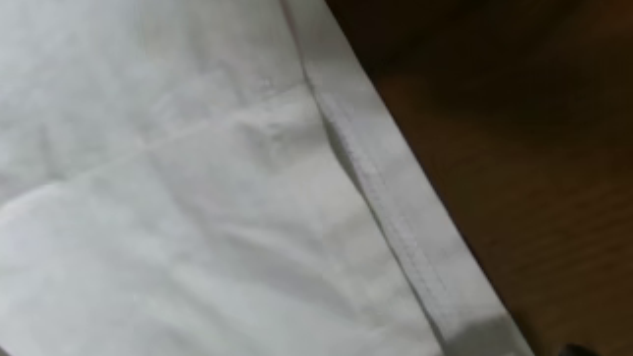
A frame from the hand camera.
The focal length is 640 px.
Seen from the camera, the spot at pixel (x=624, y=193) lies at a depth of 8.1 inches.
The distance from the camera to the spot at pixel (x=582, y=217) is 8.2 inches.
The distance between the lens and the spot at pixel (x=203, y=160) is 9.1 inches.
The z-distance from the camera to the spot at pixel (x=612, y=32) is 8.2 inches.
The distance of the spot at pixel (x=156, y=164) from the spot at pixel (x=612, y=32) is about 6.3 inches.
The 3D distance between the spot at pixel (x=582, y=217) and the spot at pixel (x=624, y=193) comes to 0.6 inches.
